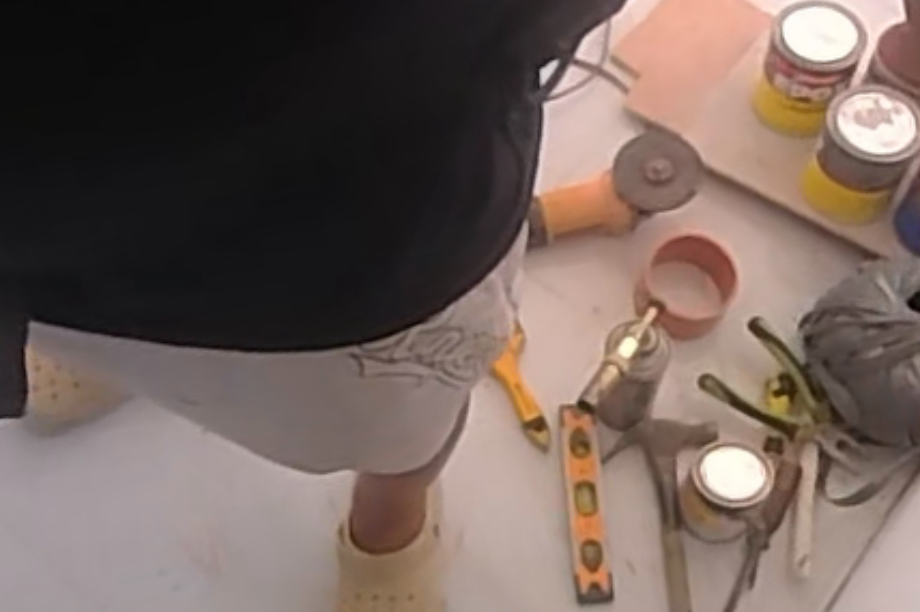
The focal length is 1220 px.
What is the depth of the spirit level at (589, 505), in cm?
134.7
